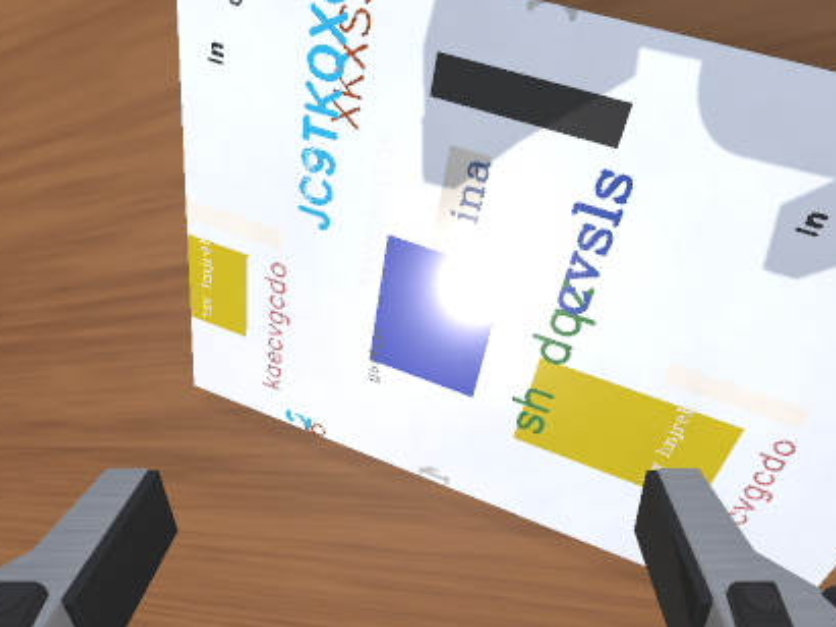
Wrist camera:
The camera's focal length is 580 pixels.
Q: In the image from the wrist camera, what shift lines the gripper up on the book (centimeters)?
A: right by 5.1 cm / up by 2.4 cm
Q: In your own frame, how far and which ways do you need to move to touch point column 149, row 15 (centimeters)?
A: left by 8.8 cm / up by 8.2 cm / forward by 12.8 cm
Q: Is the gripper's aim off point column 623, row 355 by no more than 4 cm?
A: nope
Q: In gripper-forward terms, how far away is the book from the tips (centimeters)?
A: 7.2 cm
